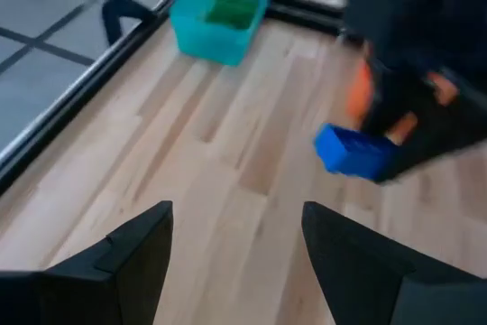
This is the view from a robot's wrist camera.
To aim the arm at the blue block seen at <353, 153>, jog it 3 inches right and 0 inches up.
